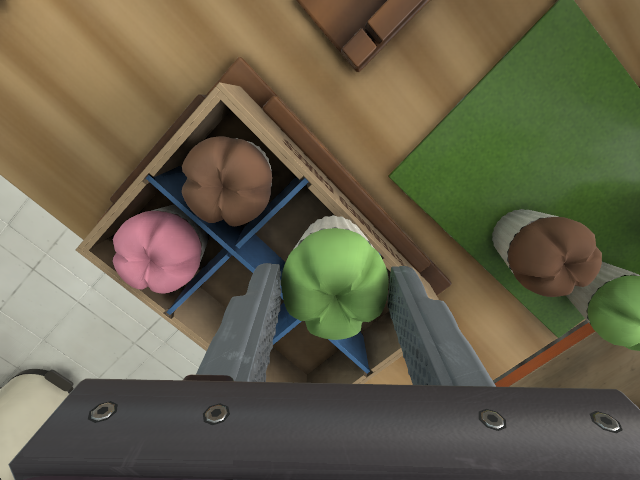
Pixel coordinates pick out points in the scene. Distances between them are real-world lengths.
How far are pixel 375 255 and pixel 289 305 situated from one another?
0.043 metres

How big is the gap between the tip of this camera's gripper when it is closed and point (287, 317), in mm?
102

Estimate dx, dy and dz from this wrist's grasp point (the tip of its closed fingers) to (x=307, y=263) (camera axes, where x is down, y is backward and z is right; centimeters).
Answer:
(-1.0, 1.1, -1.2)

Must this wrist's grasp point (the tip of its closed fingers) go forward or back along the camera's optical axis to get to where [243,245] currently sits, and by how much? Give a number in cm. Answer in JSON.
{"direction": "forward", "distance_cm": 7.3}

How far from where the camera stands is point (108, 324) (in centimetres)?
125.0

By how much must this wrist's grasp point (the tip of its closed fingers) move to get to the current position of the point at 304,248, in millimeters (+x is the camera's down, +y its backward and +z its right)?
(-16, 6, -13)

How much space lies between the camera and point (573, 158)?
25.1cm

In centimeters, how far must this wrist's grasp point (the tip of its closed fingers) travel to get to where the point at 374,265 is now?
2.1

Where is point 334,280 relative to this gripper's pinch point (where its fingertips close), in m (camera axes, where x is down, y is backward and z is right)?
(-0.004, 0.017, -0.001)

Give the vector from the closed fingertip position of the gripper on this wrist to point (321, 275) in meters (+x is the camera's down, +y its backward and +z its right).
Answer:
(-0.006, 0.018, -0.006)

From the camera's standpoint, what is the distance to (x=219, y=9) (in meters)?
0.224

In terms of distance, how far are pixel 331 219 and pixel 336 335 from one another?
6.2 cm

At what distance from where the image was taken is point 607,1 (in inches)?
8.71

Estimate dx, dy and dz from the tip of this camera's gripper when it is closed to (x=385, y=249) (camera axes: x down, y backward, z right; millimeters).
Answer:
(-14, -65, 35)

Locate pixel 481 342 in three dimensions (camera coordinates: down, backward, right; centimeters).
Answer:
(8.8, -31.1, 13.9)

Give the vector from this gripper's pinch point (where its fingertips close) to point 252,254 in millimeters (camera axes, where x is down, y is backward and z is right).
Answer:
(-11, -74, -51)

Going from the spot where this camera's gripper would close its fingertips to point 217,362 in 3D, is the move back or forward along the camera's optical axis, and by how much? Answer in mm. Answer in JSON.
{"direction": "back", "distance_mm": 65}

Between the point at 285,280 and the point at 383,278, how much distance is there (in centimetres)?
4.2

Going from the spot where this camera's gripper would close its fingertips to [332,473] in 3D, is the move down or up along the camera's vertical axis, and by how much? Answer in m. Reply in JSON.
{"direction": "down", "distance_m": 0.016}

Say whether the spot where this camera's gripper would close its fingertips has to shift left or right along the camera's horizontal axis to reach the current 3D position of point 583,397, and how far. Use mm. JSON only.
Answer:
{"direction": "right", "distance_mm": 46}
